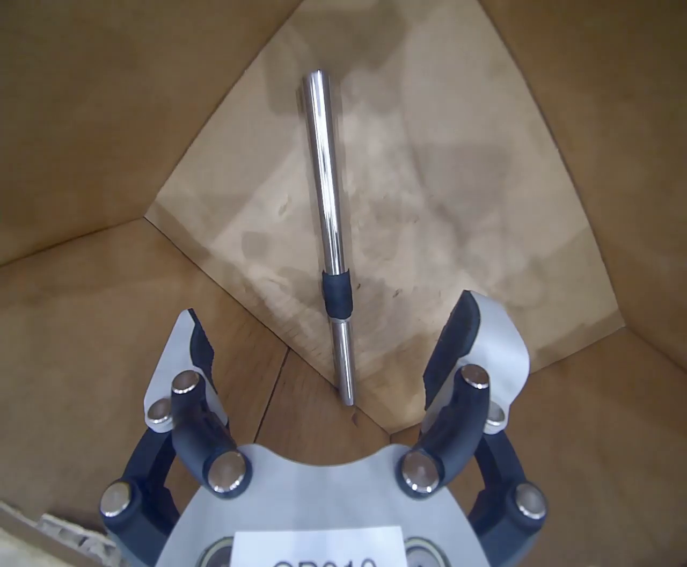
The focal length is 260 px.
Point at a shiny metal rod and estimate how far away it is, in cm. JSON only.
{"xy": [321, 177], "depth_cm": 14.6}
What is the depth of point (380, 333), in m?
0.204
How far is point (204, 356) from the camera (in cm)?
9.8
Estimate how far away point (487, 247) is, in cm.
16.7
